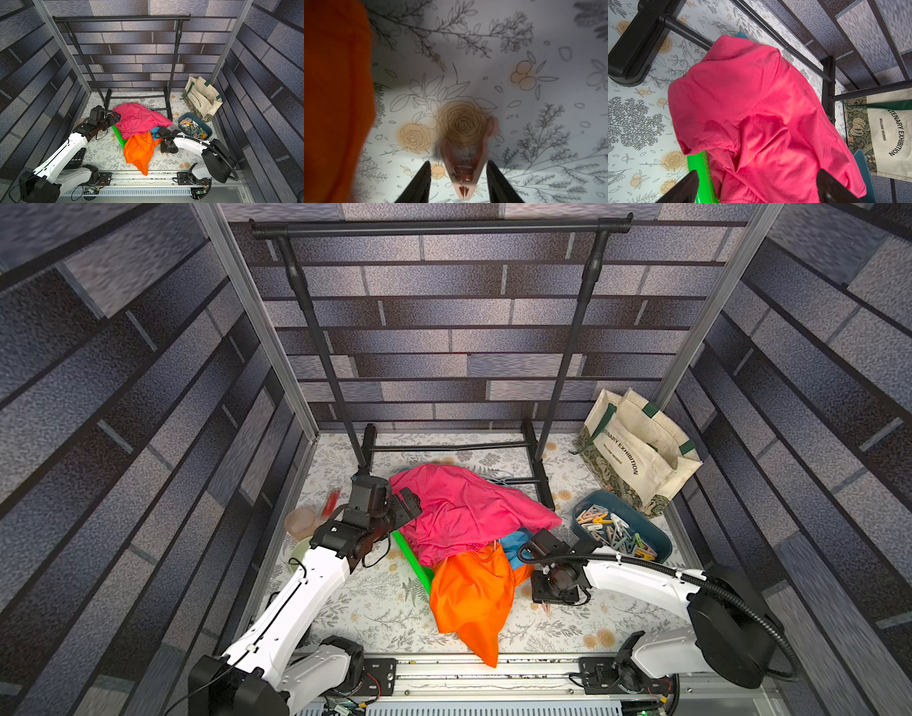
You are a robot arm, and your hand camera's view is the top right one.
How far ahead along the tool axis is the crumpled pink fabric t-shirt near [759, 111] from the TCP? Looking down the gripper's axis, the fingertips are behind the crumpled pink fabric t-shirt near [759, 111] by 13 cm.
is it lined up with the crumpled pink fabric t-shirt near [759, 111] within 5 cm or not Yes
